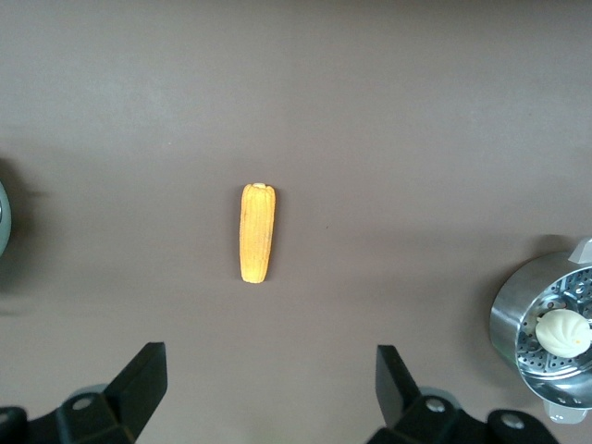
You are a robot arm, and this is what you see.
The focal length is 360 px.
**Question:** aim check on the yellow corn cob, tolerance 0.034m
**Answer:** nope

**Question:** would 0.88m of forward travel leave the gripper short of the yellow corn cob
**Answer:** nope

